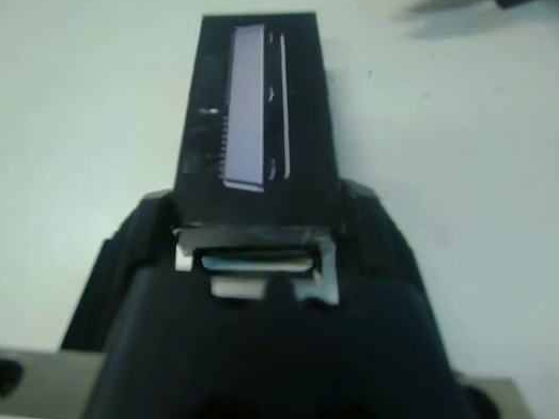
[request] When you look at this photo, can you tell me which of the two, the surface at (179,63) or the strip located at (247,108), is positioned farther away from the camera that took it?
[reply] the surface at (179,63)
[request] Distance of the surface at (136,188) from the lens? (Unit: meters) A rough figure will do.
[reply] 0.15 meters
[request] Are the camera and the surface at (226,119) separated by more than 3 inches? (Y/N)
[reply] Y
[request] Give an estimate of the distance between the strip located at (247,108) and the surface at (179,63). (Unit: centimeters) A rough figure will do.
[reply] 9 centimeters
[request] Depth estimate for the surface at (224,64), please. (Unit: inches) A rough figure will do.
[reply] 5 inches
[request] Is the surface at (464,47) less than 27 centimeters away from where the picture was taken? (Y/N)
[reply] Y
